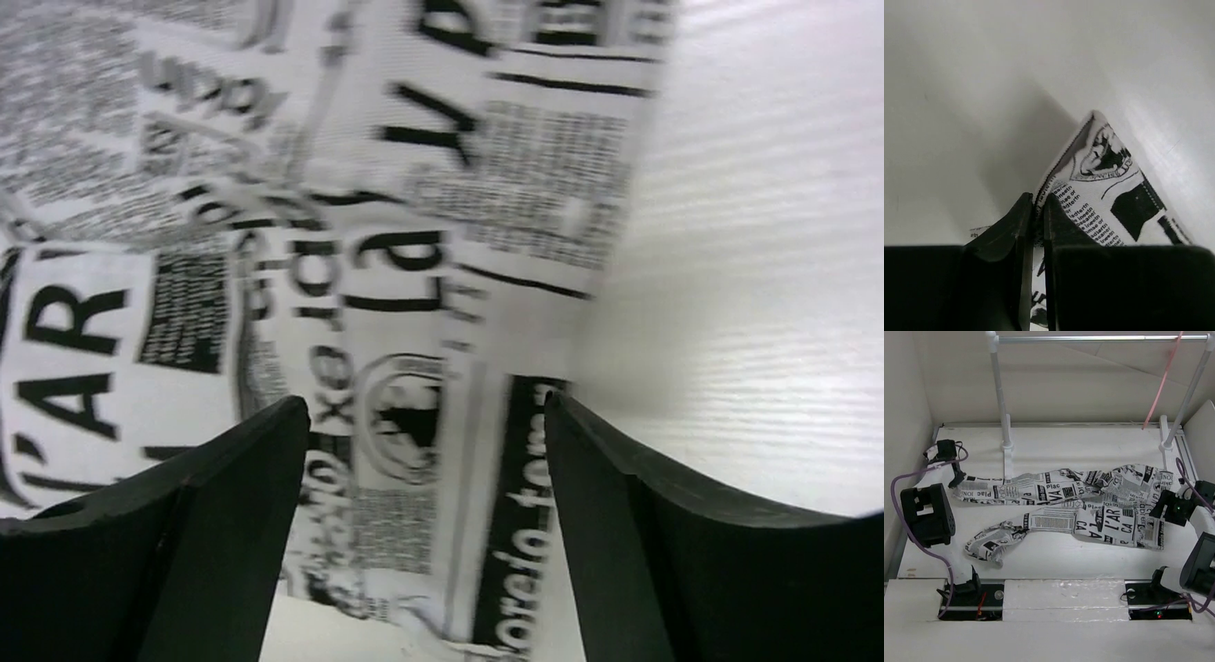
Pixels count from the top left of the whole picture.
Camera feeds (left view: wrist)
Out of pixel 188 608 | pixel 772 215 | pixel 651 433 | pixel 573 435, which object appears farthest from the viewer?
pixel 651 433

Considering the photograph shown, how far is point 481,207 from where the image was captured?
15.1cm

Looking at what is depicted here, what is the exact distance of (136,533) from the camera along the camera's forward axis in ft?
0.223

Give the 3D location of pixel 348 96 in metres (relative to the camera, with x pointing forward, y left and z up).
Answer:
(0.153, 0.027, 0.067)

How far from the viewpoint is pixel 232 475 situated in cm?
9.8

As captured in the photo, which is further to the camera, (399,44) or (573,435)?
(399,44)

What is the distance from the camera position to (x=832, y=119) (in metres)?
0.128

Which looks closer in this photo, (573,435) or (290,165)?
(573,435)

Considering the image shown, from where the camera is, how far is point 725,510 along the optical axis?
0.071 m

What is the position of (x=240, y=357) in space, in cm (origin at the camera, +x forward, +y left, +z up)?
(17.4, 6.6, -0.7)

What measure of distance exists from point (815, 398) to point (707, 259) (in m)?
0.049

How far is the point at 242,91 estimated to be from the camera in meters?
0.157

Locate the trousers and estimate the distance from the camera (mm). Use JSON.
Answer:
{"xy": [345, 208], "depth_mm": 158}

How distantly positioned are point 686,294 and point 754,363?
1.06 inches

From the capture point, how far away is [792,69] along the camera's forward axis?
12.8cm

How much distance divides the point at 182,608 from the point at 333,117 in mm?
127

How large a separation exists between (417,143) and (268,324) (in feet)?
0.235

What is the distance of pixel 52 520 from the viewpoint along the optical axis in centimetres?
6.8
